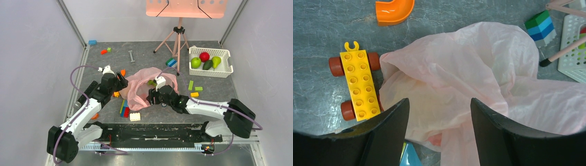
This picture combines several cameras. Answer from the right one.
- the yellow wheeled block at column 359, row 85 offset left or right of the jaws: 11 centimetres to the left
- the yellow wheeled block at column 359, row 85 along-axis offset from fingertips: 5 centimetres
